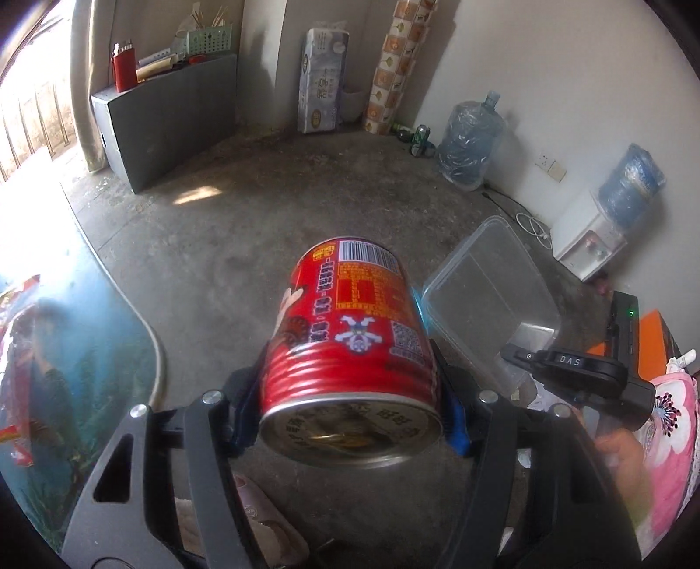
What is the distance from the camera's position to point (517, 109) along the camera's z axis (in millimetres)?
939

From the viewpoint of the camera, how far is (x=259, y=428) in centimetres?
7.6

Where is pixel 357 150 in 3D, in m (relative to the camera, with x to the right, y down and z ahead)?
(0.022, -0.588, 1.148)

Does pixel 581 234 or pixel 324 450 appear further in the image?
pixel 581 234

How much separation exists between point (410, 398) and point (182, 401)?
2.061 feet

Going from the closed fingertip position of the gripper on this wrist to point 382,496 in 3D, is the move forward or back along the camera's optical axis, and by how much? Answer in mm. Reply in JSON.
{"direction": "forward", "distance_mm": 334}

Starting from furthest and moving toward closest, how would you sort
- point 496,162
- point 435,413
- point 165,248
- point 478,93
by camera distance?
point 496,162, point 478,93, point 165,248, point 435,413

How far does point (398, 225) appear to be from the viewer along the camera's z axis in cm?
92.1

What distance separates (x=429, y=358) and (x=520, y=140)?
4.761 ft

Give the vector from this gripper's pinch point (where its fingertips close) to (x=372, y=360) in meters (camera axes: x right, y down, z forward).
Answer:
(0.006, -0.011, -0.055)

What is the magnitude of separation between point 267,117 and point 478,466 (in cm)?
137.8

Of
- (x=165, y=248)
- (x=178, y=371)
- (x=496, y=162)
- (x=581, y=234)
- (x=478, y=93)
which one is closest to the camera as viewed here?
(x=178, y=371)

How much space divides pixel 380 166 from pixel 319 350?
3.793 feet

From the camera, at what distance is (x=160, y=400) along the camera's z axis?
1.513 ft

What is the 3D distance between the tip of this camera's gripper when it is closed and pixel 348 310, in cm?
4.9

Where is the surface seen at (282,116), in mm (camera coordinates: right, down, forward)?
(-333, -775, 1092)

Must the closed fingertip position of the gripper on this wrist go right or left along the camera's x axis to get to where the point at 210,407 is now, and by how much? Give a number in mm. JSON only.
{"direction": "left", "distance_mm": 43}

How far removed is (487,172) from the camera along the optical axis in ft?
4.132

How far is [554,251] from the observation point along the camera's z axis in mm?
1072

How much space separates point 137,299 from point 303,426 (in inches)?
30.12

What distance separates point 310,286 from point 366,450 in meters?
0.066

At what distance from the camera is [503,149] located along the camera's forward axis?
3.705ft

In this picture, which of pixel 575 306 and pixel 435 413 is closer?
pixel 435 413

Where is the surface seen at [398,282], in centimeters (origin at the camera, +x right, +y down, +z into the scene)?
(1.9, 0.2, 10.9)

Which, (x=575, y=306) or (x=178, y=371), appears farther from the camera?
(x=575, y=306)

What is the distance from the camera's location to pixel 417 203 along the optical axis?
1.015 m

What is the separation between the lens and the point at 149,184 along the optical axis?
79.6cm
